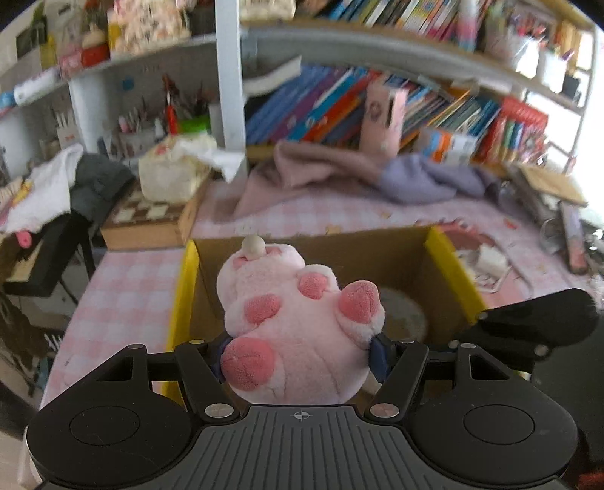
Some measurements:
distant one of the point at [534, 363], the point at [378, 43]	the point at [378, 43]
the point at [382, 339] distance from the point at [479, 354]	4.3 cm
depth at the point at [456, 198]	54.6 cm
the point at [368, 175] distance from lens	47.6 cm
